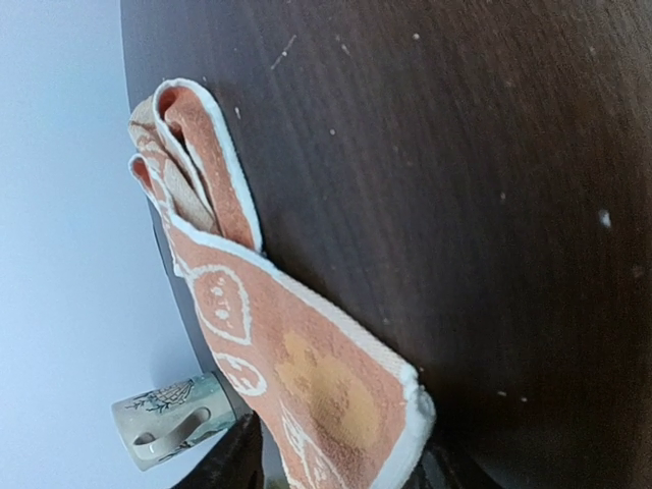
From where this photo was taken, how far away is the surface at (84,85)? 41.1 centimetres
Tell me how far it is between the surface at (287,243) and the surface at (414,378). 6.8 centimetres
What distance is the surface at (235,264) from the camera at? 14.3 centimetres
